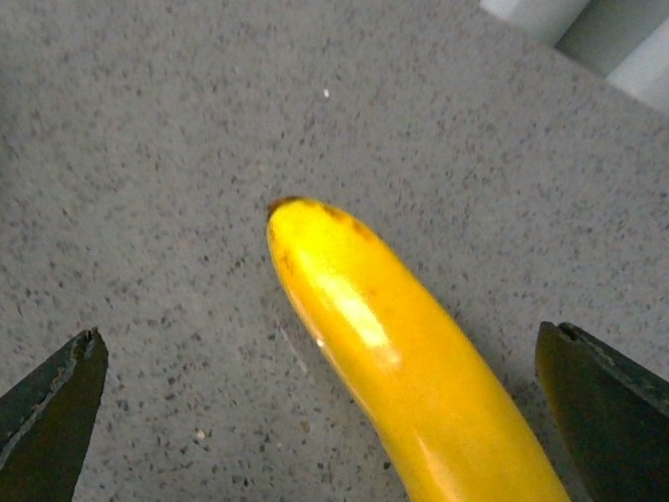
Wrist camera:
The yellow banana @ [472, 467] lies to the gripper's right.
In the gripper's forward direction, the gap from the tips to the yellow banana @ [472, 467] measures 1.0 cm.
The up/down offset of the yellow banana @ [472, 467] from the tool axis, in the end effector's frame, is 5.3 cm down.
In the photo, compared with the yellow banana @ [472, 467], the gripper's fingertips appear higher.
